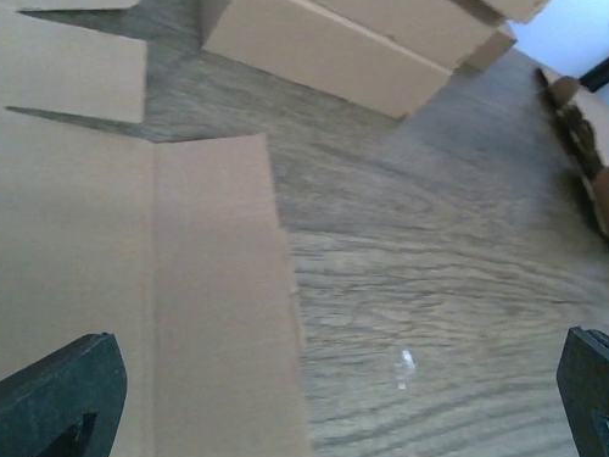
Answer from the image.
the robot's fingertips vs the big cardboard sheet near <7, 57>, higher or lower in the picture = Lower.
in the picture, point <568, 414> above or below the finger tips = Below.
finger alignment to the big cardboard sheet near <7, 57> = Left by 16 centimetres / up by 3 centimetres.
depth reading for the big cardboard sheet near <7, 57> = 22 centimetres.
